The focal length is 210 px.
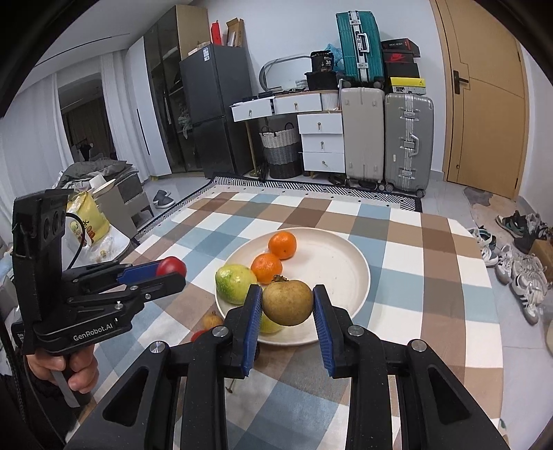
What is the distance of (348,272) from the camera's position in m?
0.274

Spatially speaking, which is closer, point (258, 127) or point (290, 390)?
point (290, 390)

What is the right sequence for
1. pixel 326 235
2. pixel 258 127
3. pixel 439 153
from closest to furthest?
pixel 326 235 → pixel 439 153 → pixel 258 127

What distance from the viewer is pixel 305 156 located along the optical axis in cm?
160.4

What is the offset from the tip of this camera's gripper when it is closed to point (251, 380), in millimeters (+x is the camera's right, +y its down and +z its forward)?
(-37, 106, 49)

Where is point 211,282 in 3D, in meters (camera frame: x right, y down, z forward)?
(-0.114, 0.064, 0.301)

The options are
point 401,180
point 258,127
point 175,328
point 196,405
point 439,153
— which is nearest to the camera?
point 196,405

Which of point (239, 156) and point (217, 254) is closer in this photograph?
point (217, 254)

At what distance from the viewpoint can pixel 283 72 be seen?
1.558m

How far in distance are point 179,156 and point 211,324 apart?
277.2cm

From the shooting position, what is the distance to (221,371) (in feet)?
0.207

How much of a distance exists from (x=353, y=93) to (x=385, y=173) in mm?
619

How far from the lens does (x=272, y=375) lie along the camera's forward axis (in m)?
0.182

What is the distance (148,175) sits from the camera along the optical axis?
9.414ft

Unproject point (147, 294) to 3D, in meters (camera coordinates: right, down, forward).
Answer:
(-0.111, 0.043, 0.139)

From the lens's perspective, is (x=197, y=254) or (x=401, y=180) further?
(x=401, y=180)

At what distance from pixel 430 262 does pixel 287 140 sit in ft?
5.288

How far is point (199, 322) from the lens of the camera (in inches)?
9.63

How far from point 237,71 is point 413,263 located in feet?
7.271

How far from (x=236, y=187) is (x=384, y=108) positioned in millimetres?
1382

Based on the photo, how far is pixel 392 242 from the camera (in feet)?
1.042

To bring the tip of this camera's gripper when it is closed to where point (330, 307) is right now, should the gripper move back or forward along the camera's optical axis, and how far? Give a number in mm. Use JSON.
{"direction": "back", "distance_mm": 34}

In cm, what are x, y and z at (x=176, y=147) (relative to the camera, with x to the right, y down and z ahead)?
(-141.7, -118.3, 227.5)

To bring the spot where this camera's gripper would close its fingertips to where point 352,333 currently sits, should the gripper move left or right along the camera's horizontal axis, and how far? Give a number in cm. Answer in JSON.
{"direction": "right", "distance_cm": 2.5}

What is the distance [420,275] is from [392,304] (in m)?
0.071

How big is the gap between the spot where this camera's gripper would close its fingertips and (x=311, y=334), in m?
0.107

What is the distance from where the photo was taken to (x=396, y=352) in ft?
0.216
